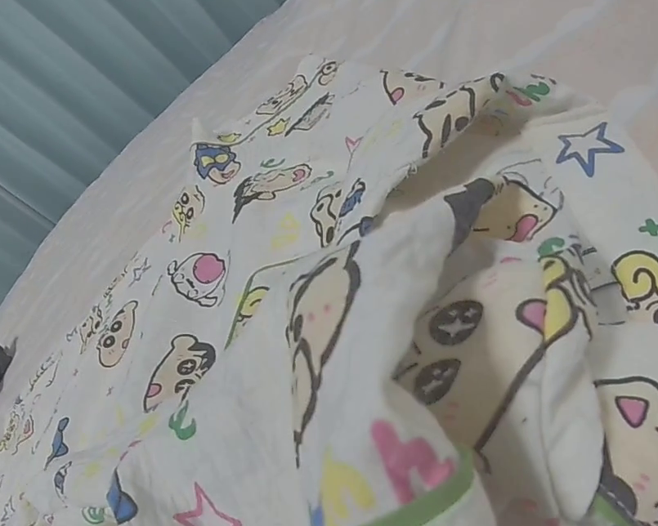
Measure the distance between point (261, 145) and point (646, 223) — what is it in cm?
28.0

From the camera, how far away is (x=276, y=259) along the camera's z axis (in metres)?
0.229

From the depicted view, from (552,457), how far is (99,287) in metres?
0.492

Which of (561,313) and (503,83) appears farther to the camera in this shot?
(503,83)

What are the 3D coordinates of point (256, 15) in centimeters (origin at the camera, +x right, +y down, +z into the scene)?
(-25.2, -85.3, 143.1)

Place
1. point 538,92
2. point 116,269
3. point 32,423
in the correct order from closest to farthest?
point 538,92 → point 32,423 → point 116,269

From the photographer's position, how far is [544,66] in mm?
189

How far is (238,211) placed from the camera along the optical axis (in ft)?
0.938

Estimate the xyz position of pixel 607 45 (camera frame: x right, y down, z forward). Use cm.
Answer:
(12.2, -10.9, 17.1)

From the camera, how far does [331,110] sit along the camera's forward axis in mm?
262

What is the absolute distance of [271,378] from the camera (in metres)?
0.105

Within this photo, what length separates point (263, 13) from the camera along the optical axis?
1.436 metres

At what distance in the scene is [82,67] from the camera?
1.371 m

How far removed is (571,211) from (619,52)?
0.099 m

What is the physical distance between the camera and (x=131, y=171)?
0.834 meters

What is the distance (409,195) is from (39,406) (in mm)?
405

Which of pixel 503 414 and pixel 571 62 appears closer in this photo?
pixel 503 414

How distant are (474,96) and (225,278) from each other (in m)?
0.164

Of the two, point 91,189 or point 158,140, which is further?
point 91,189

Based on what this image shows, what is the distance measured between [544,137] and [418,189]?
0.177ft

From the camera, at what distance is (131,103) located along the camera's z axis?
4.844 feet

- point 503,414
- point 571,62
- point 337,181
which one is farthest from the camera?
point 337,181

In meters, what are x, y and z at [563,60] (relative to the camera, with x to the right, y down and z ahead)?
(0.105, -0.102, 0.184)
